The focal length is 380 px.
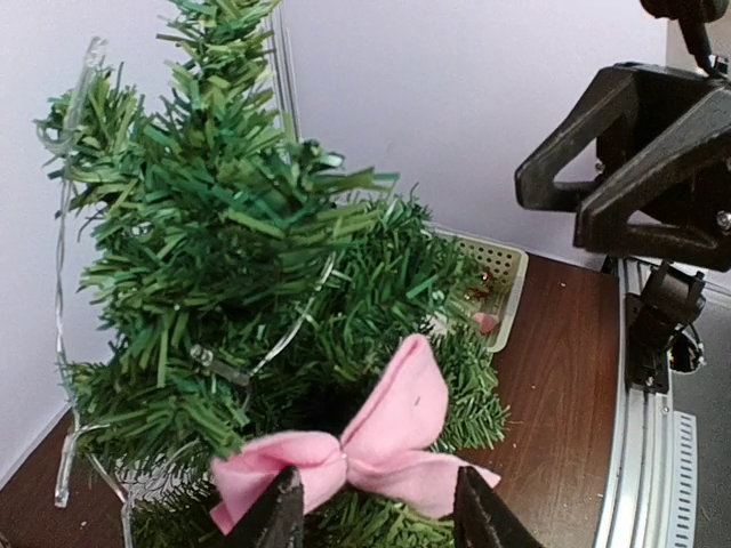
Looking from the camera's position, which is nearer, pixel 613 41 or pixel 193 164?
pixel 193 164

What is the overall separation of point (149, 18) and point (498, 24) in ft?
1.840

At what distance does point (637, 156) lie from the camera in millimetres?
91

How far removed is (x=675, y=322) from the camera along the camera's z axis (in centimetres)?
40.6

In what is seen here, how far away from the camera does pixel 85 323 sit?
1.601 feet

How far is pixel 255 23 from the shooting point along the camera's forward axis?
0.327ft

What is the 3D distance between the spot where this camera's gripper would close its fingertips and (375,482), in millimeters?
37

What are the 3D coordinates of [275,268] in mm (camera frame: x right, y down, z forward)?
(-29, -5, 109)

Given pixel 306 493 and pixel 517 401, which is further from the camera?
pixel 517 401

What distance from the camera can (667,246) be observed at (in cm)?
10.2

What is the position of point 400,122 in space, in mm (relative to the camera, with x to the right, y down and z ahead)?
(48, -317, 704)

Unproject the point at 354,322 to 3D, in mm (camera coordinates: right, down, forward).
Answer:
(-8, 13, 139)

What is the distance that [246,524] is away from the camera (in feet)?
0.207

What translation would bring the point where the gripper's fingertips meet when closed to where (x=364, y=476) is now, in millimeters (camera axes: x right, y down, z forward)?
(-5, 14, 31)

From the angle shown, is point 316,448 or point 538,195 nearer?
point 316,448

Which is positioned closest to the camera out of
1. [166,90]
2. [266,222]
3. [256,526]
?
[256,526]

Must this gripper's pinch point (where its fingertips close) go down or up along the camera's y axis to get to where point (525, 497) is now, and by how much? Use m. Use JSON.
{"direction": "down", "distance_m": 0.173}

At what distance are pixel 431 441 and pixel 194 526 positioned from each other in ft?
0.441

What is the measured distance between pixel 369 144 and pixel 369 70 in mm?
159

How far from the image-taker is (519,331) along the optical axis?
0.531 metres

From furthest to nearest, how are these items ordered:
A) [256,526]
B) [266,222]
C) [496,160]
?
[496,160] > [266,222] > [256,526]

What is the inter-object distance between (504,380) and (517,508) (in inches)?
6.76

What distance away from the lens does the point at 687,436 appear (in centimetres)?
35.8

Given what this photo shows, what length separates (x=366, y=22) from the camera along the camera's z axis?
1.963ft

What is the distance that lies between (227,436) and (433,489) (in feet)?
0.259

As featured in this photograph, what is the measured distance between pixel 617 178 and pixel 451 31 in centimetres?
60.8

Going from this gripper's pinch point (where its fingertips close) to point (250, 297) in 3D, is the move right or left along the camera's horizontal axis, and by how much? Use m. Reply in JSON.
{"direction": "left", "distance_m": 0.040}
